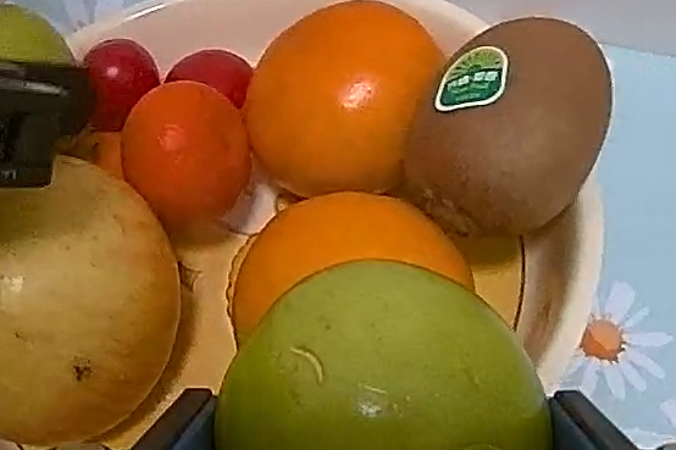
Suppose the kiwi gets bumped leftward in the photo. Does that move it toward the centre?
yes
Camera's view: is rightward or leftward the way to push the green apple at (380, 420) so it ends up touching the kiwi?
rightward
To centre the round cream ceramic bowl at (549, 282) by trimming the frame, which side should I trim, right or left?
left
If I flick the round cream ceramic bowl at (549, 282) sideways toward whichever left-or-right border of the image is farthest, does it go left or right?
left
